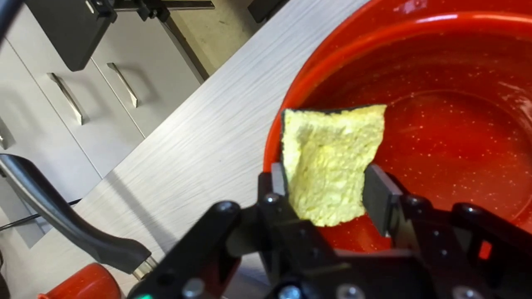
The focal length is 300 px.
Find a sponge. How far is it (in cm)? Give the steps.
Location: (334, 143)
Endpoints: (333, 112), (333, 226)
Apparent size = 226 - 112 = 114 px
Physical size: about 6.3 cm
Depth = focal length * physical size / apparent size = 300 * 6.3 / 114 = 16.6 cm
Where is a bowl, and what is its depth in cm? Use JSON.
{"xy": [444, 136], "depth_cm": 17.3}
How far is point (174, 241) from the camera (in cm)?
35.8
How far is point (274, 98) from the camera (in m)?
0.21
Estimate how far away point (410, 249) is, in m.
0.10
